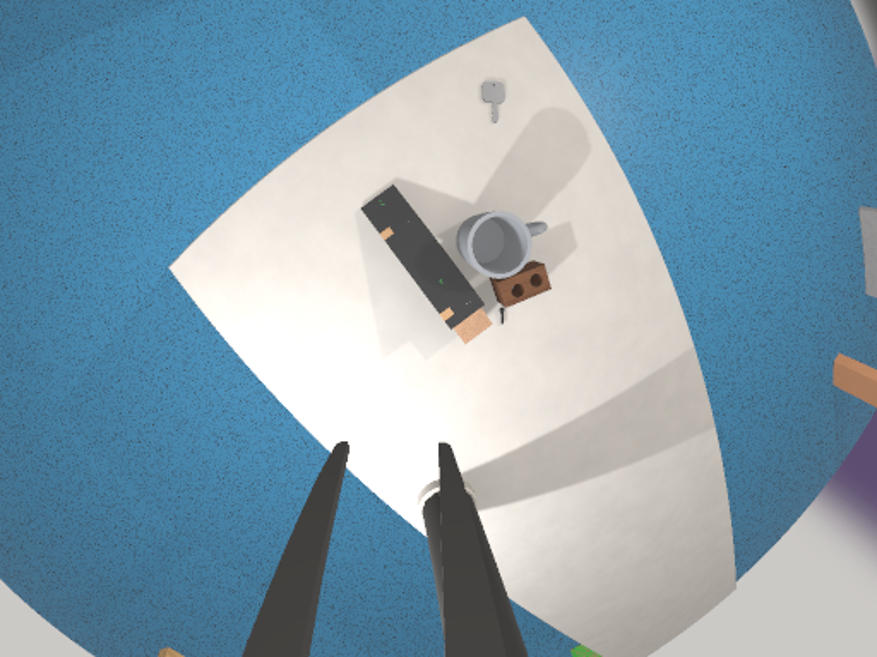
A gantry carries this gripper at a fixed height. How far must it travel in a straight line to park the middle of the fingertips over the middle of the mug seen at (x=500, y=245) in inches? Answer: 5.3
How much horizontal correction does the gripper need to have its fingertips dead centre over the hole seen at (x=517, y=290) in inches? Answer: 6.4
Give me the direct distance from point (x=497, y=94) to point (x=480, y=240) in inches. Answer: 7.2
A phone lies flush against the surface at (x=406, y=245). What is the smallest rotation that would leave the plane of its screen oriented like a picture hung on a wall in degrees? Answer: 72
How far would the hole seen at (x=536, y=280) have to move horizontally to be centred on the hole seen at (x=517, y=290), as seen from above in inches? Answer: 1.0
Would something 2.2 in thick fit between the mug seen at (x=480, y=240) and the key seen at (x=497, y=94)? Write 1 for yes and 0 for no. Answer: 1
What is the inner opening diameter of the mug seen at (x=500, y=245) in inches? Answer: 2.4
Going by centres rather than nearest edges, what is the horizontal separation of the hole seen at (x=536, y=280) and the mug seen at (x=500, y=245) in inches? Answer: 2.9
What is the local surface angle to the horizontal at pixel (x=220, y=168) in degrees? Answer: 0
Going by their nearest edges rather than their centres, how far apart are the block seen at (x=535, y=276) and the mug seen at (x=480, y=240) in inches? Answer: 0.5
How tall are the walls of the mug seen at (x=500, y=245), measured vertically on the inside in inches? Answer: 2.6
